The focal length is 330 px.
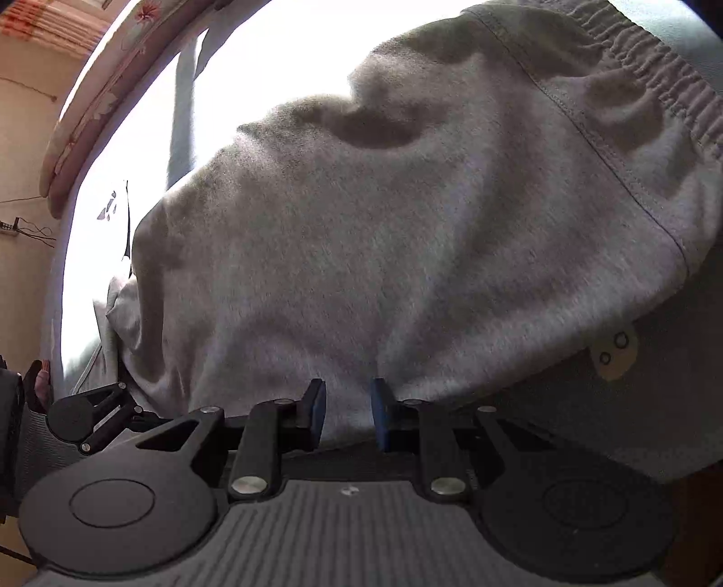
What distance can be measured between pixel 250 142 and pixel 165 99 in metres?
0.407

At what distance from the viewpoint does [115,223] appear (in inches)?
17.01

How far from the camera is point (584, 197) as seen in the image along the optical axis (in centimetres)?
11.0

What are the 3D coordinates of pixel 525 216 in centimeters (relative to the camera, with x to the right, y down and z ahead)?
(7.5, -4.0, 12.7)

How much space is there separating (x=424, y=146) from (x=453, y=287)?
7.5 centimetres

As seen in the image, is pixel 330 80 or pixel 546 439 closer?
pixel 546 439

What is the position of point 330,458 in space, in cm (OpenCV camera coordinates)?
(-1.0, 7.8, 16.4)

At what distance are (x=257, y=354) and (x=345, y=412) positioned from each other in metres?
0.071

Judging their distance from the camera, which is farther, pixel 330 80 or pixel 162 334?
pixel 162 334

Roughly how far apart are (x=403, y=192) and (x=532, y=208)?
0.065 m

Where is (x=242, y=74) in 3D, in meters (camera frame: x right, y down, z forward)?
(-0.123, -0.270, 0.304)

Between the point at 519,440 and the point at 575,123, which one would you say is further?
the point at 575,123

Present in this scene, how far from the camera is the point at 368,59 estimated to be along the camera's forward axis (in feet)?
0.568

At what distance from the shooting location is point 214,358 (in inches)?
8.95

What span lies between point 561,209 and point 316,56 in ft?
0.820

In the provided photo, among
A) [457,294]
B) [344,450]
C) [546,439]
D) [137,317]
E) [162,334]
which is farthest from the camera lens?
[137,317]

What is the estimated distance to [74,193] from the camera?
837mm

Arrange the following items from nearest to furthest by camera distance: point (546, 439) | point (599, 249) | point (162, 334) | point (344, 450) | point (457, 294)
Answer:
point (546, 439), point (599, 249), point (457, 294), point (344, 450), point (162, 334)

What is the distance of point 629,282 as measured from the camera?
0.096 m

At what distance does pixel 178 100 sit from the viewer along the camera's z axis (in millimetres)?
404

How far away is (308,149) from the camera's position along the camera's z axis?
0.651 feet

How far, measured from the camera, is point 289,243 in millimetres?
199

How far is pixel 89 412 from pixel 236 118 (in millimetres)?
305
